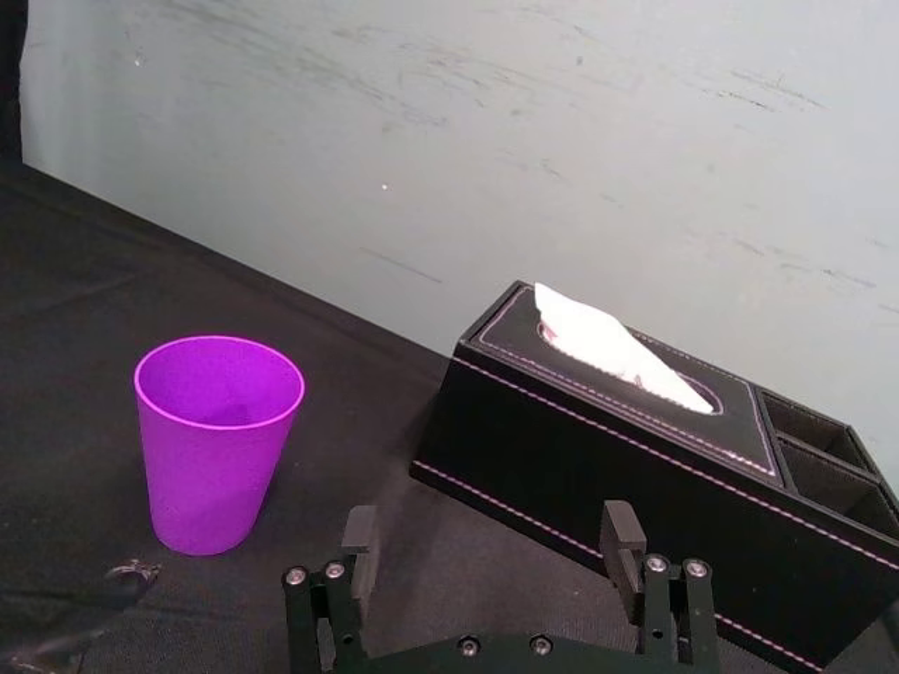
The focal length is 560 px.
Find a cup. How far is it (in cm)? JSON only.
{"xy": [219, 396], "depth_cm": 26.0}
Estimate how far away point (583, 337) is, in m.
0.316
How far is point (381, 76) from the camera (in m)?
0.651
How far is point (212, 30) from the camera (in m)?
0.700
